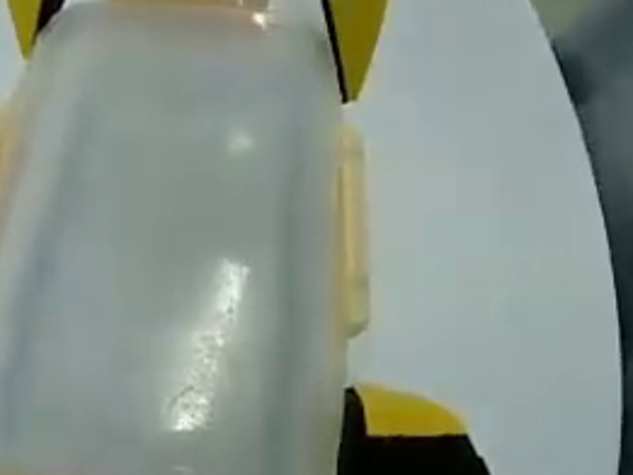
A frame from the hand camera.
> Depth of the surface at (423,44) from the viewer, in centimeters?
28.2cm.
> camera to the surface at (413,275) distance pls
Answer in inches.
Close to 8.7in.
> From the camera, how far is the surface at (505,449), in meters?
About 0.196m.
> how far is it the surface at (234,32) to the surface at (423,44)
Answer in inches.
approx 5.6in
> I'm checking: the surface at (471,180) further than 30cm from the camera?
no
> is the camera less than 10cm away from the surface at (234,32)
no
